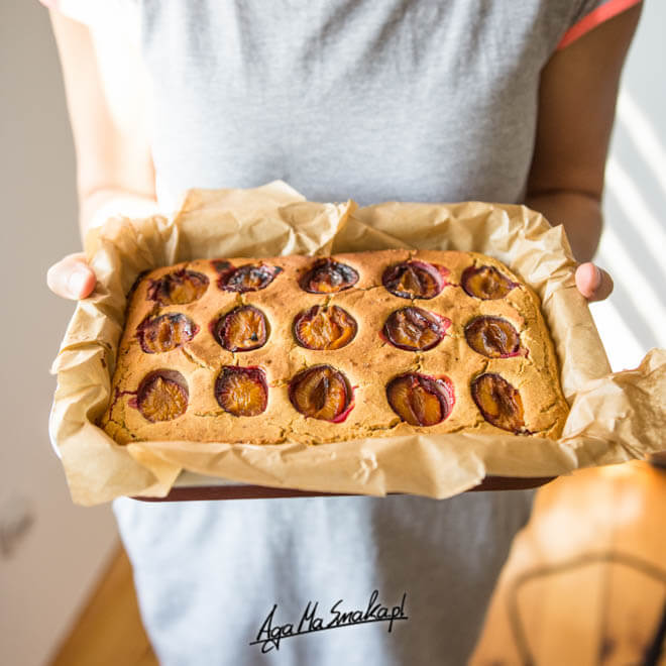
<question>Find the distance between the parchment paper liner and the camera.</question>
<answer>54.0cm, roughly.</answer>
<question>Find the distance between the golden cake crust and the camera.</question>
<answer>61.5cm, roughly.</answer>
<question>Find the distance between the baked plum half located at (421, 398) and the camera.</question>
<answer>60.5cm, roughly.</answer>
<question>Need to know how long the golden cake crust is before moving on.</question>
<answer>26.3cm.</answer>
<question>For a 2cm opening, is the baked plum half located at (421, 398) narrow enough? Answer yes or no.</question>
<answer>No.</answer>
